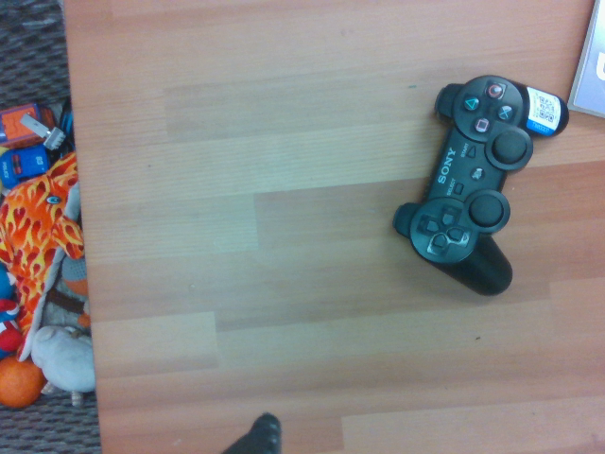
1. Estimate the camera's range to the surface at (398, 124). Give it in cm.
43.9 cm
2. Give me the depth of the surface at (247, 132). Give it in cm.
44.3 cm
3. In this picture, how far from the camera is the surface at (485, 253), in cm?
39.6 cm
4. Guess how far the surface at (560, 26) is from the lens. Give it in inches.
17.1 in
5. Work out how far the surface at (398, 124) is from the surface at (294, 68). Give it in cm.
9.1 cm
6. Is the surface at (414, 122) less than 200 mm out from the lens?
nope
